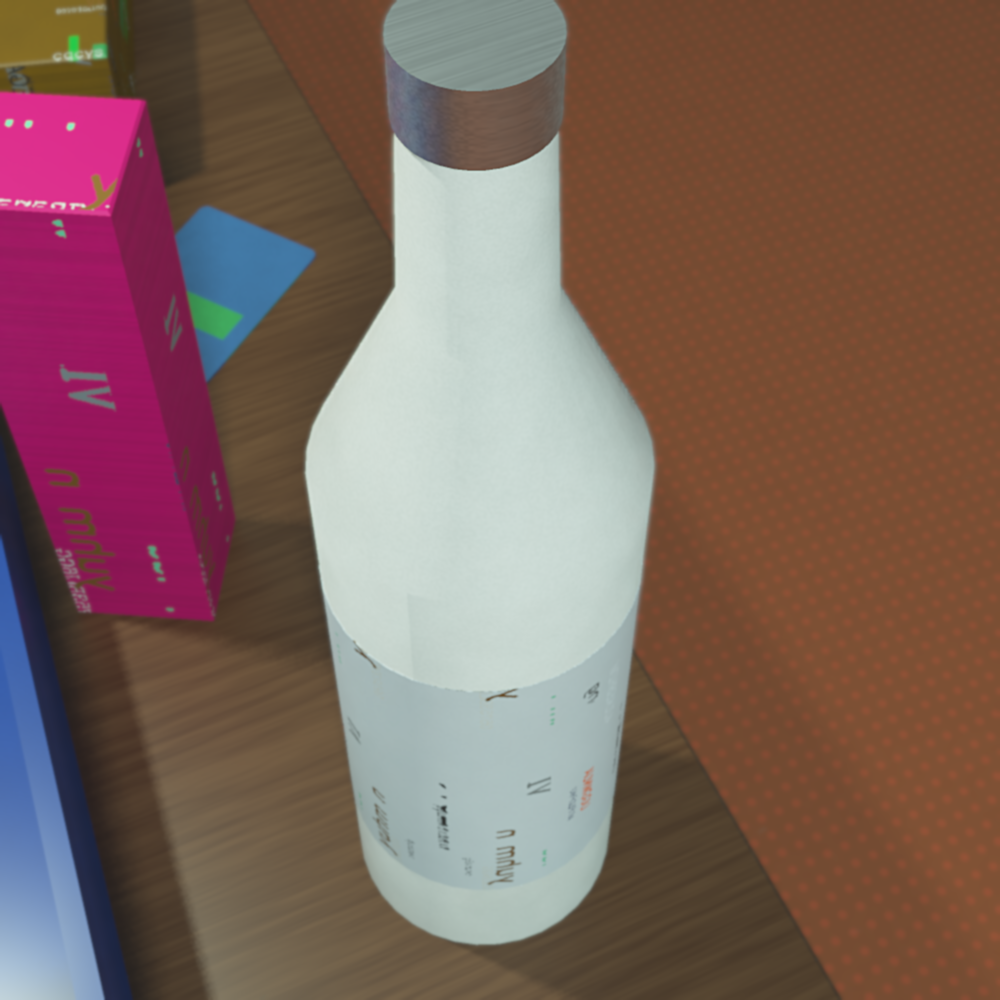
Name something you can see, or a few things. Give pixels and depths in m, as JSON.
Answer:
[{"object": "box", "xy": [107, 360], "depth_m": 0.456}]

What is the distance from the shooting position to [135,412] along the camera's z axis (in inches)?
18.66

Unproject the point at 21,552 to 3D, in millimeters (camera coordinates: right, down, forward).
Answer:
(-155, 17, 550)

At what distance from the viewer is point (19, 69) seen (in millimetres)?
621

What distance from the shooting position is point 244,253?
26.01 inches

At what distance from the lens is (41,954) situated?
0.493 m

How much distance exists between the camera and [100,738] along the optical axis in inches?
21.16

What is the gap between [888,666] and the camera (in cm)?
141.1

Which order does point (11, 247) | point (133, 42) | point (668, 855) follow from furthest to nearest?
point (133, 42) → point (668, 855) → point (11, 247)

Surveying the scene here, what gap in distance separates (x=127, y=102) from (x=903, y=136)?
1479 millimetres

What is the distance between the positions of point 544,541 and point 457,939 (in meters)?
0.197

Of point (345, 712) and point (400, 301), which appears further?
point (345, 712)

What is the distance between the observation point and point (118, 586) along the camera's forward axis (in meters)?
0.549

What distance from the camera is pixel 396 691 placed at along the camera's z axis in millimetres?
387

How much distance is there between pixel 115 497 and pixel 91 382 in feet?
0.178

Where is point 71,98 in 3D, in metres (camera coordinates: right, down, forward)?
(-0.110, -0.103, 0.435)

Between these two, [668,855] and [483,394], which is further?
[668,855]

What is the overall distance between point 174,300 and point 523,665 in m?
0.174
